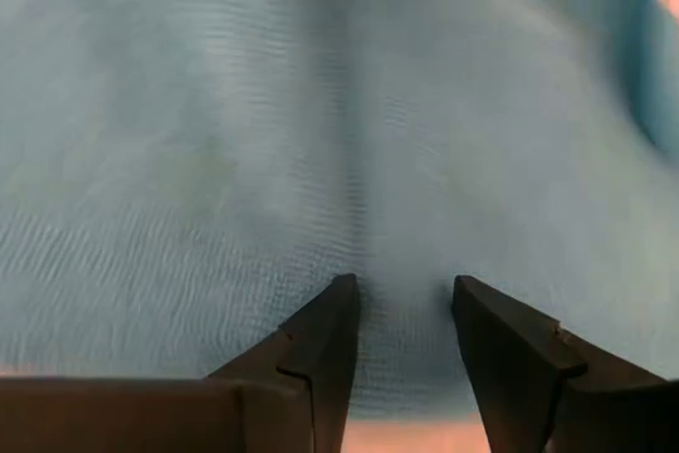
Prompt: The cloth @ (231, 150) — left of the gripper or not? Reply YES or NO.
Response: YES.

